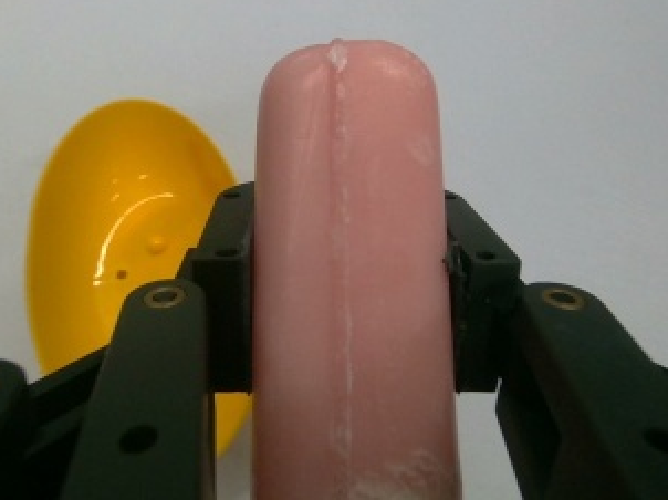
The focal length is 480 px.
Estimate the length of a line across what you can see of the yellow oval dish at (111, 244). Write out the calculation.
Actual size: about 8.9 cm
Opposite edges: (31, 333), (182, 115)
Size in pixels = sqrt((182 - 31)^2 + (333 - 115)^2) = 265 px
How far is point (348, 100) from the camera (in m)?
0.084
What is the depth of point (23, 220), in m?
0.213
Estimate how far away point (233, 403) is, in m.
0.137
